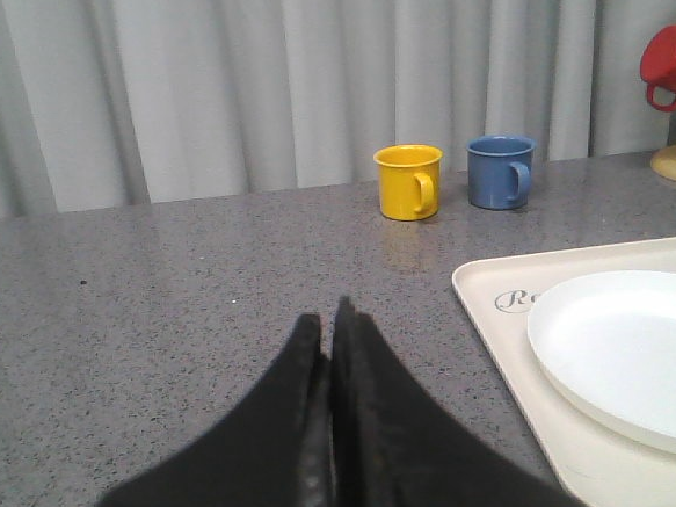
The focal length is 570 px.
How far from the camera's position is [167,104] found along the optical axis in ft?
2.29

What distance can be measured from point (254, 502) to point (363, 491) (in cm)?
2.4

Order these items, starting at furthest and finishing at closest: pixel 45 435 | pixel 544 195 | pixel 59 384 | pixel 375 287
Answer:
1. pixel 544 195
2. pixel 375 287
3. pixel 59 384
4. pixel 45 435

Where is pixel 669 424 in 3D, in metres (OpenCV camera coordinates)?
(0.192, 0.098, 0.337)

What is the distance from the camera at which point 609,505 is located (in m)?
0.29

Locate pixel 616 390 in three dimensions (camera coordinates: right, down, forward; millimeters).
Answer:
(175, 86, 366)

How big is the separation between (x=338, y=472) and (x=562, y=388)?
0.29 m

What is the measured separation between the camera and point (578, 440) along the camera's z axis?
334 mm

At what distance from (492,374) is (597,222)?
0.29m

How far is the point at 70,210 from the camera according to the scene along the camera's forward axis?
749 mm

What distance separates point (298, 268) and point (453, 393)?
0.22 metres

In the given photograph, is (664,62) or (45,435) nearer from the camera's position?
(45,435)

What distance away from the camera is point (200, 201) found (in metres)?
0.75

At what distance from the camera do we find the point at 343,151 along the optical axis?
0.75 m

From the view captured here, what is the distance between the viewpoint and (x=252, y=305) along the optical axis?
499mm

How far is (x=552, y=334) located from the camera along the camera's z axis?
16.40 inches

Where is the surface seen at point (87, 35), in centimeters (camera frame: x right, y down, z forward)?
(-29.6, -25.8, 66.4)

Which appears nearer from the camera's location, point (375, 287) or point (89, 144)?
point (375, 287)

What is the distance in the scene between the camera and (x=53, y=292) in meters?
0.55

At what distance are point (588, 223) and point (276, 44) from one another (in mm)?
419

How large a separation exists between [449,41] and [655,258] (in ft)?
1.22

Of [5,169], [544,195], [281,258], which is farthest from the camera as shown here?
[5,169]

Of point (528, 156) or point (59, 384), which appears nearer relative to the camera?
point (59, 384)
